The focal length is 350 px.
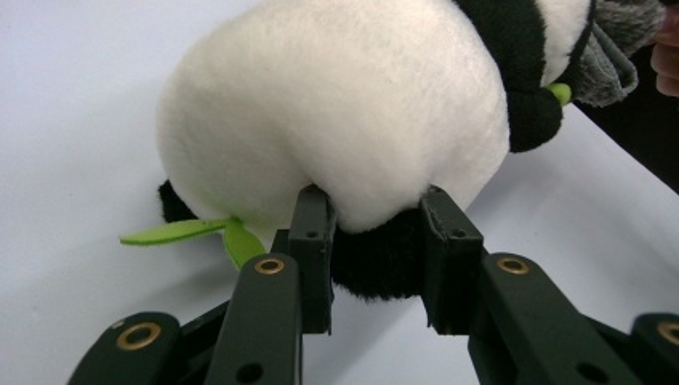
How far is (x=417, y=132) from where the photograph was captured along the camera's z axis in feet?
0.285

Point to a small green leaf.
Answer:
(188, 233)

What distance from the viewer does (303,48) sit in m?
0.081

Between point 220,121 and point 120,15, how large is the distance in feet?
0.627

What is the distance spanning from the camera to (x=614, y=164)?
396 mm

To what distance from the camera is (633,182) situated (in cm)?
39.0

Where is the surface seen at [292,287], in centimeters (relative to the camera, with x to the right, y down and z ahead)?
(-0.9, 1.7, 6.3)

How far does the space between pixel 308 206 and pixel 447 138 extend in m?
0.042

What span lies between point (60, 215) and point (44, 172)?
0.023 meters

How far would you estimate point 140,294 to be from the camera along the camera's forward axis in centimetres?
14.1

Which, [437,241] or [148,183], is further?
[148,183]

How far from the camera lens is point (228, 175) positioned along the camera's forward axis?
107 mm

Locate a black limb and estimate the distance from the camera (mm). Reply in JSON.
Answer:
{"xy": [377, 260], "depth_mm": 90}

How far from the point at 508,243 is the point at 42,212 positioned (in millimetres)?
267

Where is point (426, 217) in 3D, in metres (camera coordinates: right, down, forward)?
(0.021, 0.006, 0.084)

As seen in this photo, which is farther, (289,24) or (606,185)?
(606,185)

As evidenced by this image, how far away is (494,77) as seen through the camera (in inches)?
4.01

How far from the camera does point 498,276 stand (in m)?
0.064

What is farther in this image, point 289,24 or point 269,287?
point 289,24
